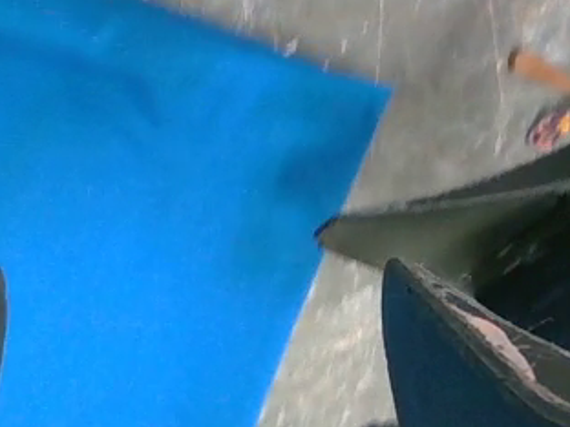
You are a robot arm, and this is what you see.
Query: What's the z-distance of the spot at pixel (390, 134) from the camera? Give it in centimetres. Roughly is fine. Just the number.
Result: 35
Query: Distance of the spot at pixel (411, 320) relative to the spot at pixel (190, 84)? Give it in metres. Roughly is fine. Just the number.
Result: 0.15
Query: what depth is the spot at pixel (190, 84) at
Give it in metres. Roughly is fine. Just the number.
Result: 0.26
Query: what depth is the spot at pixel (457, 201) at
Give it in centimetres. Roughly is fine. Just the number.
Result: 26
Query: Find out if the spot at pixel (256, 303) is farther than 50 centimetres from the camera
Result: No.
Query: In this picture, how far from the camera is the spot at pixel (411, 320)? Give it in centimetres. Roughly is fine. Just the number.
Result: 13
